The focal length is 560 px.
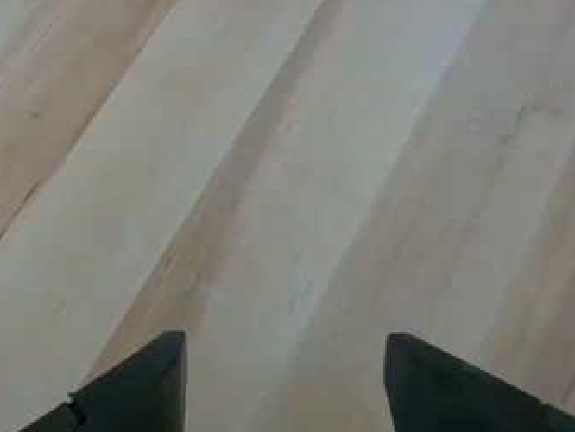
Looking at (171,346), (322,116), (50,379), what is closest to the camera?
(171,346)

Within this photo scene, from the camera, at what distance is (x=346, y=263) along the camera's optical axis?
0.163 meters

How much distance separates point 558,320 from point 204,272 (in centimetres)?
10.0

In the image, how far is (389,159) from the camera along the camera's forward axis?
17.4 cm

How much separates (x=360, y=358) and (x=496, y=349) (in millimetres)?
37

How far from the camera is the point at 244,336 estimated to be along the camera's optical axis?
6.09 inches

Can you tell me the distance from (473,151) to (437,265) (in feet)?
0.125

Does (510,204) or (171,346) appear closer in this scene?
(171,346)

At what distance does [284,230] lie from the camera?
0.543ft

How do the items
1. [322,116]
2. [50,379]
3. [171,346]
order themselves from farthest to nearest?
[322,116]
[50,379]
[171,346]

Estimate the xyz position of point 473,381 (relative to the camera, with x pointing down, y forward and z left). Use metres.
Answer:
(0.025, 0.084, -0.028)

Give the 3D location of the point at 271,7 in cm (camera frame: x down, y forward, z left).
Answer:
(-6.9, 19.1, 0.6)

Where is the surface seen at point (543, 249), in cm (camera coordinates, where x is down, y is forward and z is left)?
(1.0, 16.6, -7.2)

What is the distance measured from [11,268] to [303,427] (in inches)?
3.79

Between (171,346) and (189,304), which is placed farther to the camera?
(189,304)

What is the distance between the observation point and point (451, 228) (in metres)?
0.167

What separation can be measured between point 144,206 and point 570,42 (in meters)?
0.144

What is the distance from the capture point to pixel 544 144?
0.177 m

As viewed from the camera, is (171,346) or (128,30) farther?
(128,30)

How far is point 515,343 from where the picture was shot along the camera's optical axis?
0.157 meters

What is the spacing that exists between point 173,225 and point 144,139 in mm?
30

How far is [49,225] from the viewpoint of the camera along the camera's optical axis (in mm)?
163

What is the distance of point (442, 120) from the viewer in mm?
179
